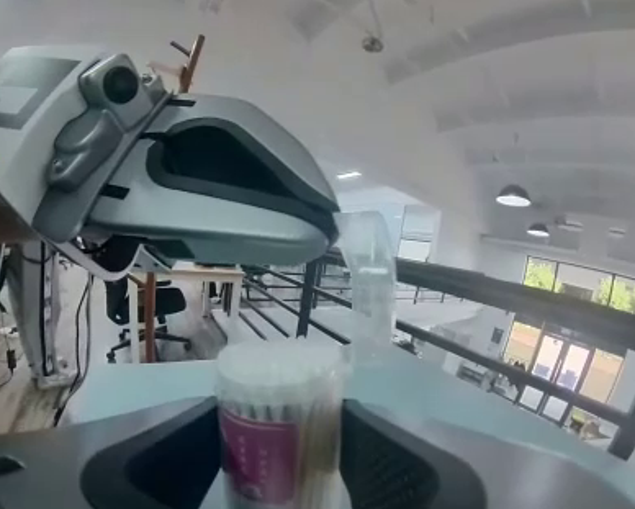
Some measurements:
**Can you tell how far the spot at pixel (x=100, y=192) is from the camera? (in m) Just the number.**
0.080

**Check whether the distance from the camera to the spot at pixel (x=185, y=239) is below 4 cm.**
No.

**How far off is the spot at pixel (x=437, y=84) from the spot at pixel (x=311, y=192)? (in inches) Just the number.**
186.7

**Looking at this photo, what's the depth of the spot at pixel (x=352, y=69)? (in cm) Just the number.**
331.9

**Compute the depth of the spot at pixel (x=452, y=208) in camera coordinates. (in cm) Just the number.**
554.6

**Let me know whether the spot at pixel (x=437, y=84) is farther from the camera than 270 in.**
No.

